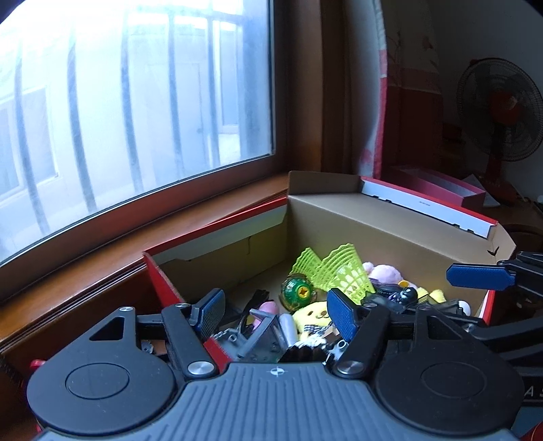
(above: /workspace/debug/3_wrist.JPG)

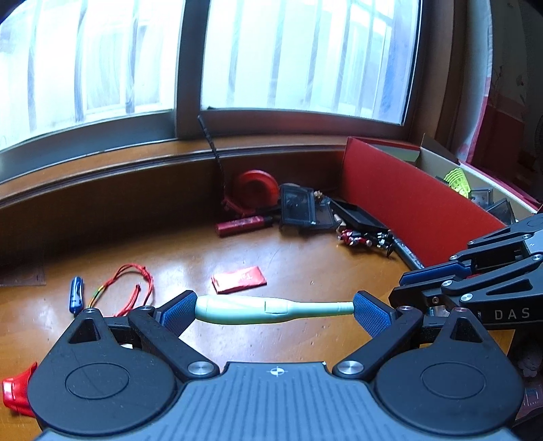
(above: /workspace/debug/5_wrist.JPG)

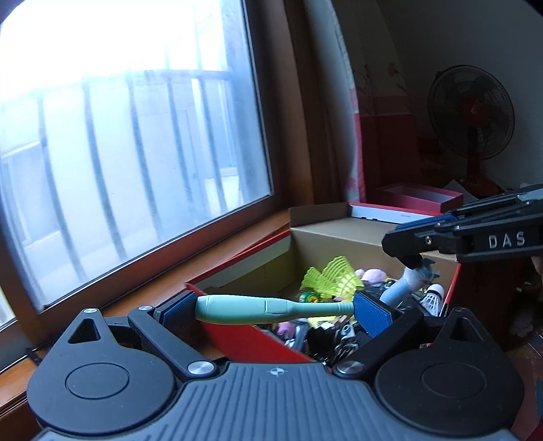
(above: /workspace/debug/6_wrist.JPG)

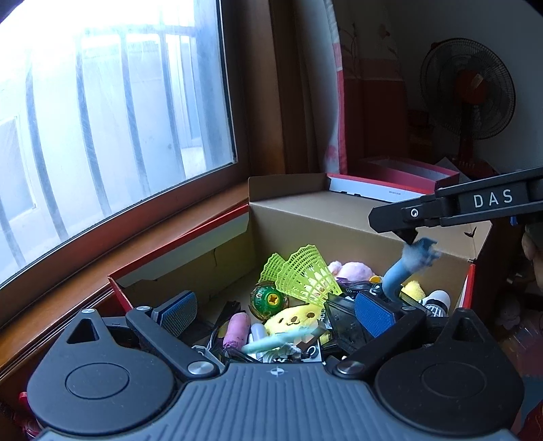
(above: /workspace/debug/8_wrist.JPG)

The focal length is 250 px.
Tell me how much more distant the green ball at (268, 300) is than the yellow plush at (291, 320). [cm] 4.7 cm.
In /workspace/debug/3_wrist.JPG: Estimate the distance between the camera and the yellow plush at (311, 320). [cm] 27.9 cm.
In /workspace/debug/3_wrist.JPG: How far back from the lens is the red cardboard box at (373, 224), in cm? 31.8 cm.
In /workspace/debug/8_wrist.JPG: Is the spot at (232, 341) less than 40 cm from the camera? Yes.
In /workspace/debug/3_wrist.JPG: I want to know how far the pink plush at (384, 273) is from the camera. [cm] 28.6 cm.
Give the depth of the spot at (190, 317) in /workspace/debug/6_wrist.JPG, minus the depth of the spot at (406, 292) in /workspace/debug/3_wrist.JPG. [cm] -9.5 cm.
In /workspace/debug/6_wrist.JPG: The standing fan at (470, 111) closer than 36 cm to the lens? No.
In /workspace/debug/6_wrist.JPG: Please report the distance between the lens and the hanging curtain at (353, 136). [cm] 66.2 cm.
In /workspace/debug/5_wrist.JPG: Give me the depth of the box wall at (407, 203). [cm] 34.2 cm.
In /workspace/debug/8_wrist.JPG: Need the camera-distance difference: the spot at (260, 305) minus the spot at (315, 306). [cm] 6.4 cm.
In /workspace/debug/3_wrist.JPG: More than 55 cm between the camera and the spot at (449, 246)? No.
